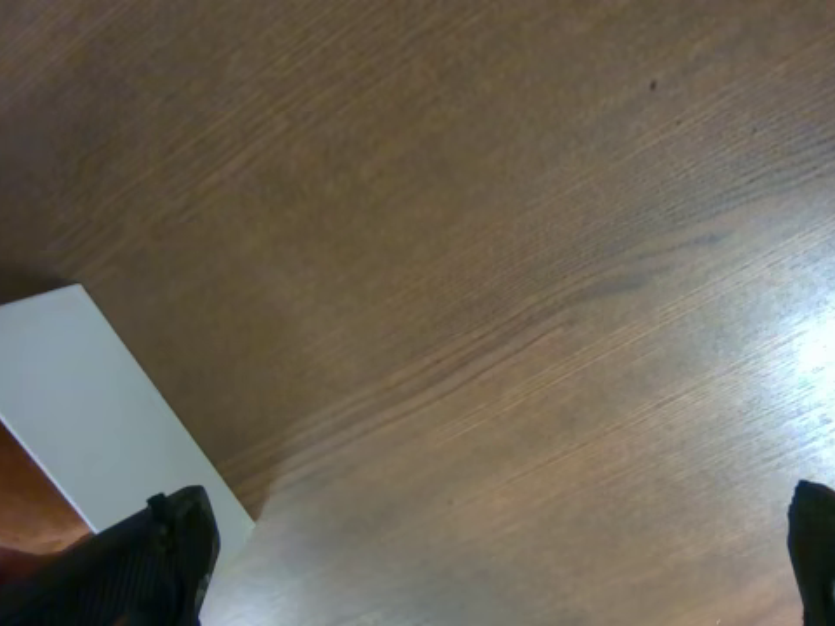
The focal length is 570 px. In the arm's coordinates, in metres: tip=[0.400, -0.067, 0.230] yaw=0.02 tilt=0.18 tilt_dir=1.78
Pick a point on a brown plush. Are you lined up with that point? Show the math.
Brown plush: at (7, 501)
Going straight down, the gripper lands at: (504, 270)
Gap right in the image ~ -0.265 m
Gap up in the image ~ -0.121 m
Image right, in the arm's axes = (cos(yaw), sin(yaw)) = (cos(0.02), sin(0.02)) = (1.000, 0.020)
Image up, in the arm's axes = (-sin(yaw), cos(yaw)) = (-0.020, 1.000)
Move = gap right * image right + gap up * image up = -0.265 * (1.000, 0.020) + (-0.121) * (-0.020, 1.000) = (-0.263, -0.126) m
Target = tip + move = (0.400, -0.067) + (-0.263, -0.126) = (0.137, -0.193) m
Length of the move = sqrt((-0.263)**2 + (-0.126)**2) = 0.292 m
Lined up (within 0.02 m)? 0.292 >= 0.02, so no
